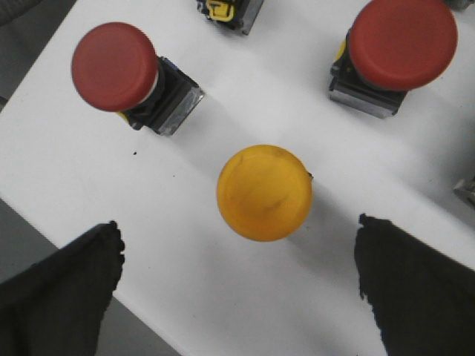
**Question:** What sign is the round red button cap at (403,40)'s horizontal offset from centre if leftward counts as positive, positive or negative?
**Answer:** negative

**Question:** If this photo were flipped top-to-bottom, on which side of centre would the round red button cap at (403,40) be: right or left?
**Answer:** right

